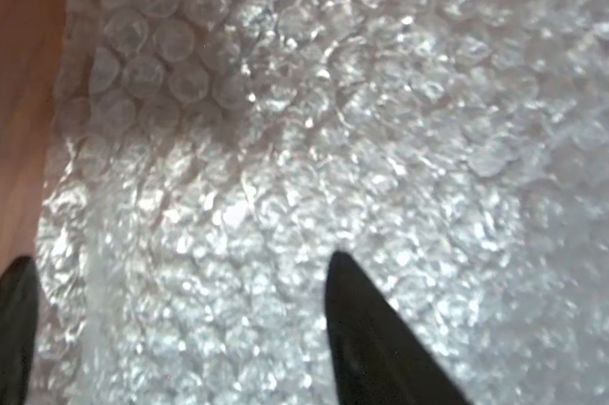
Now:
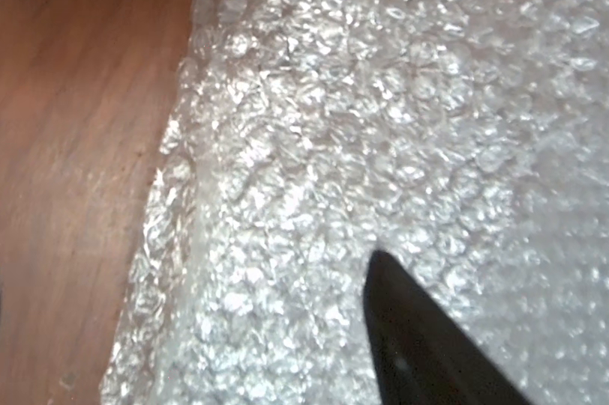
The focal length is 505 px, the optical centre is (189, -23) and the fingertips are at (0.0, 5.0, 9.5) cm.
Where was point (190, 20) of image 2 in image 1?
[73, 5]
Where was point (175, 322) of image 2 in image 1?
[91, 368]
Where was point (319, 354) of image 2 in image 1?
[277, 398]
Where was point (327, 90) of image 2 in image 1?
[256, 85]
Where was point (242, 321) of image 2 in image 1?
[176, 365]
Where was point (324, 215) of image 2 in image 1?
[269, 239]
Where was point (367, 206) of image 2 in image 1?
[325, 226]
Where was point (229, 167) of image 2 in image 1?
[138, 186]
